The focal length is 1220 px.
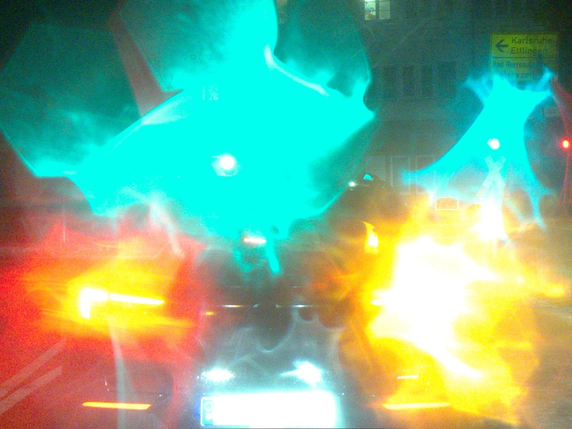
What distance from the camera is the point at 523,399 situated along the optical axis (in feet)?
27.5

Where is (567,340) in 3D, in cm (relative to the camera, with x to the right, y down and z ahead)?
(269, 119, 1168)

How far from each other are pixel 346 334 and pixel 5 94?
6481 centimetres

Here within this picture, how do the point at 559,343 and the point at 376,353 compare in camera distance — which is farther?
the point at 559,343

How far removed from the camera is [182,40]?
166ft

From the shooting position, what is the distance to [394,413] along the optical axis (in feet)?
15.8

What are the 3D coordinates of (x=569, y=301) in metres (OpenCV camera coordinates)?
(3.56, 1.09, 15.37)

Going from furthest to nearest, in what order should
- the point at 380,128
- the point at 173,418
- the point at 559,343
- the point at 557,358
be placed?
the point at 380,128 → the point at 559,343 → the point at 557,358 → the point at 173,418

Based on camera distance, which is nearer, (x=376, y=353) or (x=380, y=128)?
(x=376, y=353)

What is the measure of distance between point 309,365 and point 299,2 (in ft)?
150

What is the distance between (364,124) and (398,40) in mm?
3609

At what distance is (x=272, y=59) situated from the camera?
49.8 m

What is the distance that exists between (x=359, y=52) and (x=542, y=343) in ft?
126

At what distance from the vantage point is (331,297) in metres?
4.89

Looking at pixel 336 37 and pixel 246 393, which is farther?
pixel 336 37

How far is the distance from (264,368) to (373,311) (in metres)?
0.50

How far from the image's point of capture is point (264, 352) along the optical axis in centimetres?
483

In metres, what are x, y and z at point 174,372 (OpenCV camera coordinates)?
(-0.44, 0.62, 4.87)

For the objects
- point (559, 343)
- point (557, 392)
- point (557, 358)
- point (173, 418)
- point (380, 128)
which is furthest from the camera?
point (380, 128)

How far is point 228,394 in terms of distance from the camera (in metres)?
4.84

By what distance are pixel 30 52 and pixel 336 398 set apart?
68787 mm

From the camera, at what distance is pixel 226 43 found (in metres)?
50.2

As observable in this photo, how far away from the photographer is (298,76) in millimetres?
49771
